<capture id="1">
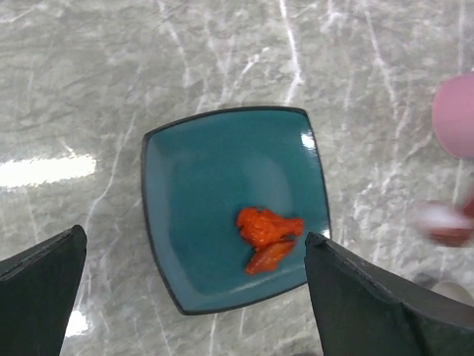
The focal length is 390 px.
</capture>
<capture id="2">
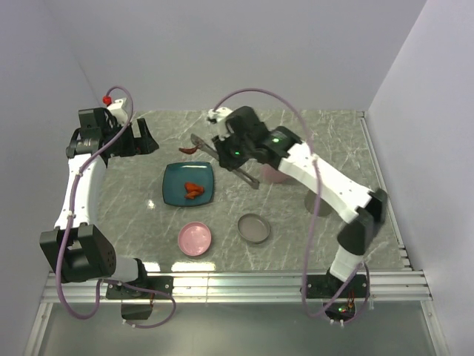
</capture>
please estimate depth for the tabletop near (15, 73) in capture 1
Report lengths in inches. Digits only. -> 12.5
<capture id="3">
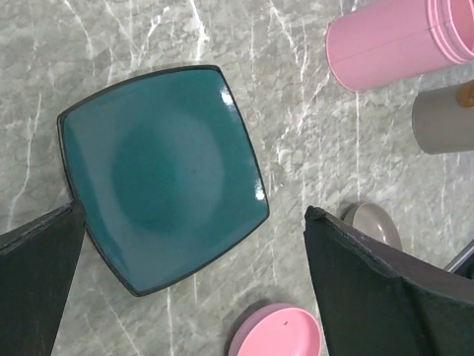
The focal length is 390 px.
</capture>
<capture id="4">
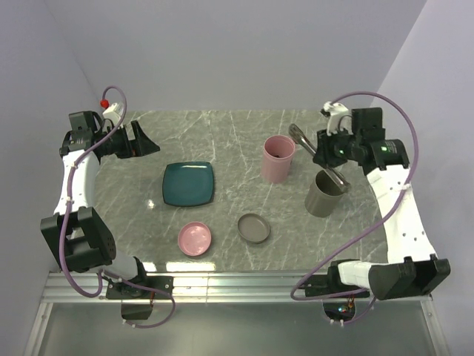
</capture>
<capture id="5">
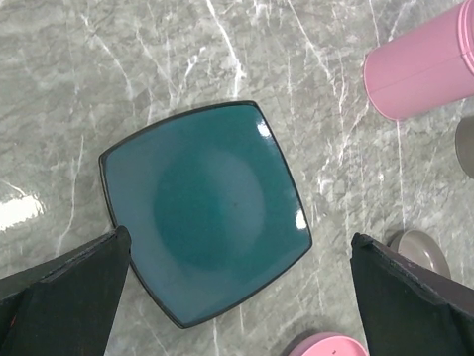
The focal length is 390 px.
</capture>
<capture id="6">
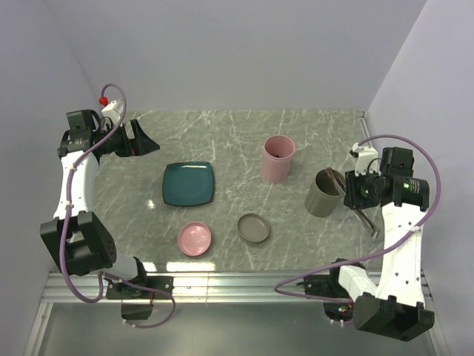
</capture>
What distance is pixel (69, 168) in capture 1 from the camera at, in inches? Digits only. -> 13.0
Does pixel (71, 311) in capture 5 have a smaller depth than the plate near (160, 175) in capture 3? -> Yes
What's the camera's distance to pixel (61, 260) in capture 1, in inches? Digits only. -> 4.8
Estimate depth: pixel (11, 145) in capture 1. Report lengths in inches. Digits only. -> 12.3
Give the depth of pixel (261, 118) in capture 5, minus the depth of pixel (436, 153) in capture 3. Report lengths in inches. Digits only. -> -9.1
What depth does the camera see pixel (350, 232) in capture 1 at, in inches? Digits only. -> 17.4
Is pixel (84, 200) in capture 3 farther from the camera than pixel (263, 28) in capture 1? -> No
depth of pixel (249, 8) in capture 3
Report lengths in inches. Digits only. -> 17.4
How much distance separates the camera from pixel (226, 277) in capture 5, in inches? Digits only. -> 14.5
